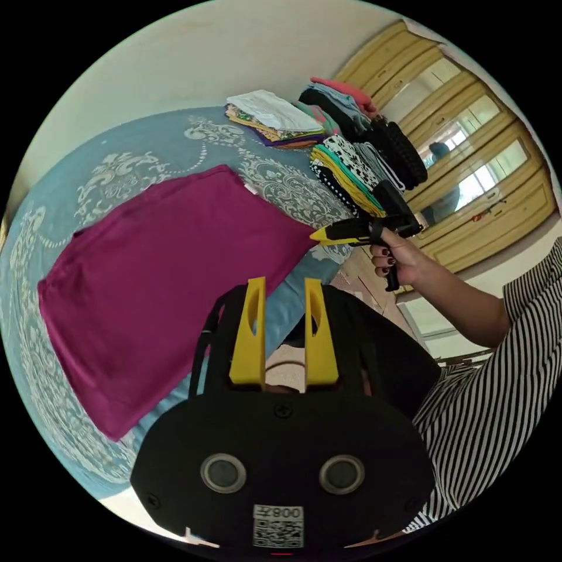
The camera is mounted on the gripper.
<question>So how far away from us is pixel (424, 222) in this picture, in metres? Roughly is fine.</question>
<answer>1.27 metres.</answer>
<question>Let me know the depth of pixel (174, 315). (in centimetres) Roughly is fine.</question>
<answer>29 centimetres.</answer>
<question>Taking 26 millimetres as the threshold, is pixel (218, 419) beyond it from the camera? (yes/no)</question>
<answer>Yes.</answer>
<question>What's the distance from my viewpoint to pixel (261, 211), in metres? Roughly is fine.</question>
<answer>0.49 metres.</answer>
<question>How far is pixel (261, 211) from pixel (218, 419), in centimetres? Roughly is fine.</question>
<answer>53 centimetres.</answer>
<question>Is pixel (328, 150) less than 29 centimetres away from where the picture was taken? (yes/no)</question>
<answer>No.</answer>
